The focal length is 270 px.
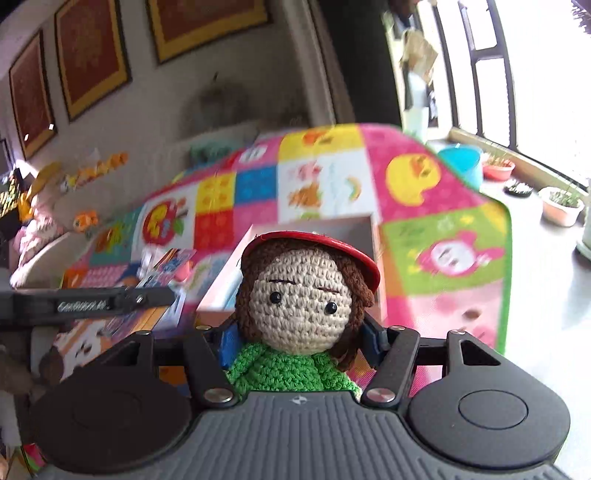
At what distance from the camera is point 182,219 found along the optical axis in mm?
605

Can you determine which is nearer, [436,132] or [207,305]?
[207,305]

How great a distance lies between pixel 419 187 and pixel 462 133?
302.8cm

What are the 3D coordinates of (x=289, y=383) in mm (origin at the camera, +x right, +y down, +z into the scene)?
(-4, 51, 97)

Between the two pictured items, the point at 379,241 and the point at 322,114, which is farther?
the point at 322,114

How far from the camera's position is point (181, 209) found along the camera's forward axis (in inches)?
24.22

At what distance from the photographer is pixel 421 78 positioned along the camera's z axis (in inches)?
46.65

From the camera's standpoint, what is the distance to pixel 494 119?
2.072 m

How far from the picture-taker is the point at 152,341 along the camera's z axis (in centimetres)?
8.0

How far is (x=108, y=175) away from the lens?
4.357 feet

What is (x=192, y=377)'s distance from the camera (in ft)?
0.206

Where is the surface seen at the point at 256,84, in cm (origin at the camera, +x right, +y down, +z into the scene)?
(-21.9, -85.0, 121.9)

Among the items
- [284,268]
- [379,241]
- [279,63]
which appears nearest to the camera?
[284,268]

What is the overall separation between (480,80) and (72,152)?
3.847m

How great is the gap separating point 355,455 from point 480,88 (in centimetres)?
336.2

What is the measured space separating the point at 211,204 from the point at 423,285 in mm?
474

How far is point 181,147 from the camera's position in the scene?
1221 mm

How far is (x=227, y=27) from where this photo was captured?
3.454 feet

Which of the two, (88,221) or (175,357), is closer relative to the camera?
(175,357)

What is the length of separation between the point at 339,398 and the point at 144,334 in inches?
2.79

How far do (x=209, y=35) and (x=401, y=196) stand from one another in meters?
1.362

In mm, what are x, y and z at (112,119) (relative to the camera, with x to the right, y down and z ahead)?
(-1221, -848, 1336)

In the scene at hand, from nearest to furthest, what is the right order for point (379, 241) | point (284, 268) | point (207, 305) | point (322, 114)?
1. point (284, 268)
2. point (207, 305)
3. point (379, 241)
4. point (322, 114)
